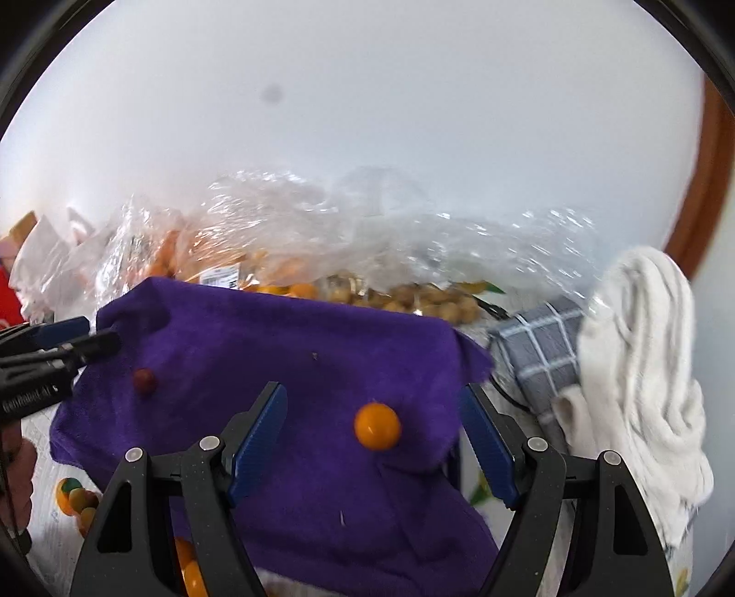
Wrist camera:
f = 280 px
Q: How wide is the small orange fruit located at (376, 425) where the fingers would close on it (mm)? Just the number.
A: 32
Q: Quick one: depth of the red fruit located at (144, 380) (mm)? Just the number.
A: 181
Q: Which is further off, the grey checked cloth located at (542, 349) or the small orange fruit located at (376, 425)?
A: grey checked cloth
